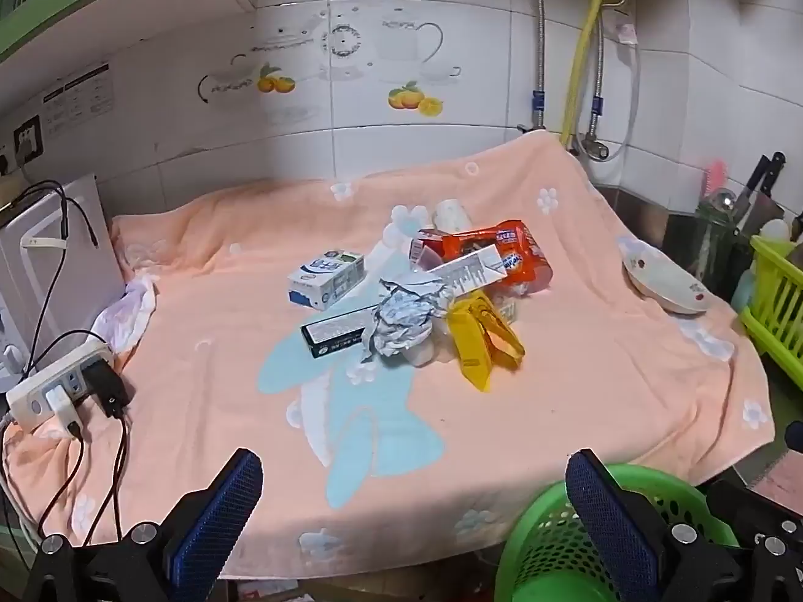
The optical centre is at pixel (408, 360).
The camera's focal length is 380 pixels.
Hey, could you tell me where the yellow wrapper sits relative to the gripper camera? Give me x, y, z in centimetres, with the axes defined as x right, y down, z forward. [6.8, -1.0, 37.1]
